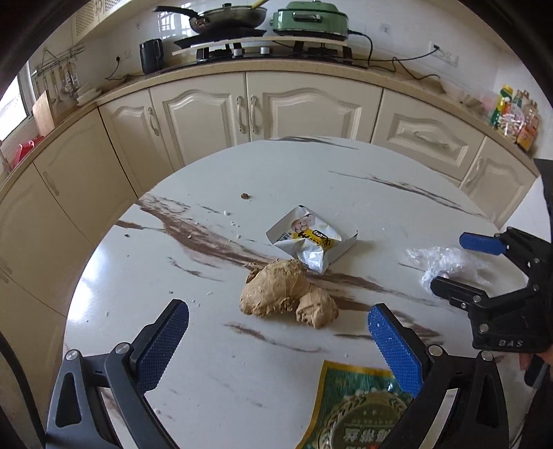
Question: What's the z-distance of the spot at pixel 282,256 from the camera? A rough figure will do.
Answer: 0.25 metres

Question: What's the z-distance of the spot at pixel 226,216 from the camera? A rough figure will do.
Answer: 0.29 metres

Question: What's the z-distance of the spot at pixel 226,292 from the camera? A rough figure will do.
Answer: 0.22 metres

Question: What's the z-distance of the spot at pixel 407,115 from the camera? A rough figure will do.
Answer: 0.50 metres

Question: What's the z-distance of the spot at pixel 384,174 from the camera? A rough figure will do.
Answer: 0.34 metres

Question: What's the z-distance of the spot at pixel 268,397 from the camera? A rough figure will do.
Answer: 0.15 metres

